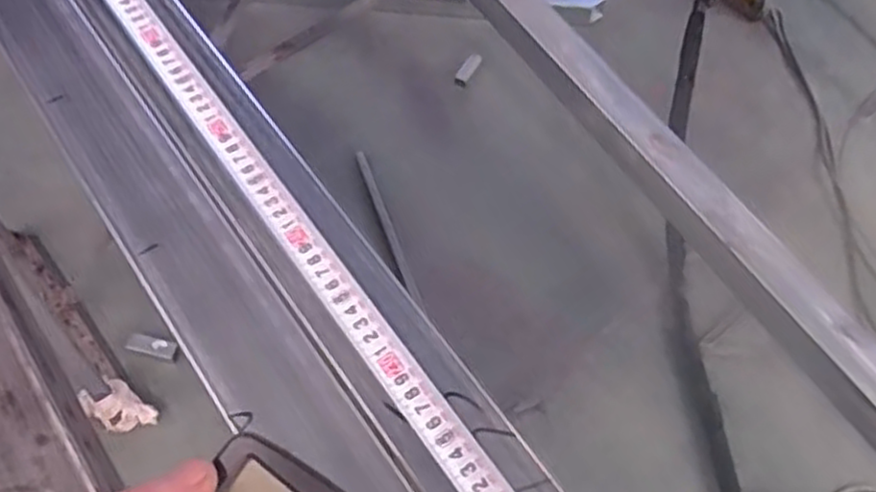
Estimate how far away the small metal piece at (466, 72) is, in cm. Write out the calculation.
Endpoints: (478, 54), (457, 85)
Real size: about 8.5 cm
Size in pixels = sqrt((478 - 457)^2 + (85 - 54)^2) = 37 px
Focal length: about 760 px
Distance = focal length * real size / size in pixels = 760 * 8.5 / 37 = 174.6 cm
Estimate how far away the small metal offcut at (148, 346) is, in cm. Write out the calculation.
Endpoints: (127, 340), (176, 354)
Real size: about 9.1 cm
Size in pixels = sqrt((176 - 127)^2 + (354 - 340)^2) = 51 px
Distance = focal length * real size / size in pixels = 760 * 9.1 / 51 = 135.6 cm
